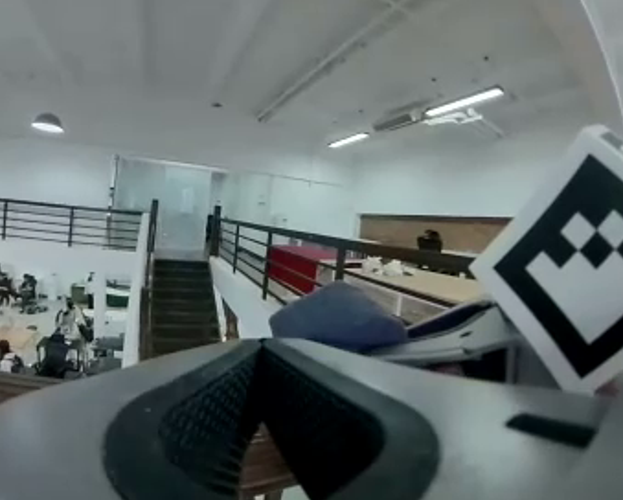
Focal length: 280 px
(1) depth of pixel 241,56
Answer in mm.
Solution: Somewhere near 3698 mm.
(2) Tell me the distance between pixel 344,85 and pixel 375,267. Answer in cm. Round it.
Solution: Estimated: 358 cm.
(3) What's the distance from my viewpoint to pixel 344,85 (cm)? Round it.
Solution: Close to 440 cm.
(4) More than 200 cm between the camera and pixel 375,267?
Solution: Yep
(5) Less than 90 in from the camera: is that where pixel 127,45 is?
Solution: Nope
